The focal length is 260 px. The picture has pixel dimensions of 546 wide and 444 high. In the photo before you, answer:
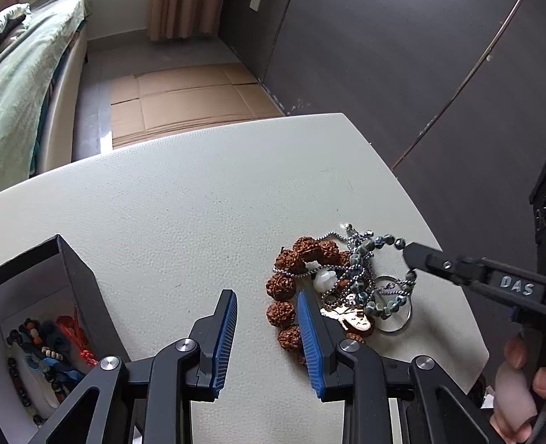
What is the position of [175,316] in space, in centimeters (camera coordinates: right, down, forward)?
(-6.3, 6.0, 14.8)

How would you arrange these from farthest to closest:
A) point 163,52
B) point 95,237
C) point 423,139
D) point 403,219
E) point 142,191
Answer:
point 163,52, point 423,139, point 403,219, point 142,191, point 95,237

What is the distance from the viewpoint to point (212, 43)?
1253 mm

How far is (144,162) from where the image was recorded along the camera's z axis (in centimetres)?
19.8

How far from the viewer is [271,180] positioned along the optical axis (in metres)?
0.22

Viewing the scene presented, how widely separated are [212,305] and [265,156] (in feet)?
0.47

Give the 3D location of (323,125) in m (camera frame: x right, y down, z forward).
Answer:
(0.061, -0.115, 0.286)

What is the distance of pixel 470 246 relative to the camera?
0.48m

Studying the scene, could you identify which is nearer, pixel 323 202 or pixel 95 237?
pixel 95 237

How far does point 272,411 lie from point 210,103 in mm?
1042

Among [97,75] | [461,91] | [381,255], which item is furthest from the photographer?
[97,75]

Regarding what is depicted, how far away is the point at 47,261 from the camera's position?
0.317 feet

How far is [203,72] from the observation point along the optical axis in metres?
1.05

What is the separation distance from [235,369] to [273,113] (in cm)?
101.2

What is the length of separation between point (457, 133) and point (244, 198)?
0.54 metres

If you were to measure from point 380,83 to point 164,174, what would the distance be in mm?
644

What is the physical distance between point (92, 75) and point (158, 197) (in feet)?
4.25

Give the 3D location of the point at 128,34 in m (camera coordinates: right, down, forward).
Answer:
(-0.848, -1.136, 1.027)

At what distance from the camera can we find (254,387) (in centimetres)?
13.8

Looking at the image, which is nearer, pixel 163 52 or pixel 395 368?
pixel 395 368

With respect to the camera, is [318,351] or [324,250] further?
[324,250]

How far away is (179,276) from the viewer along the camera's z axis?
0.16 metres

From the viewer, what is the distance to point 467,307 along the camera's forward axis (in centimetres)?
21.0
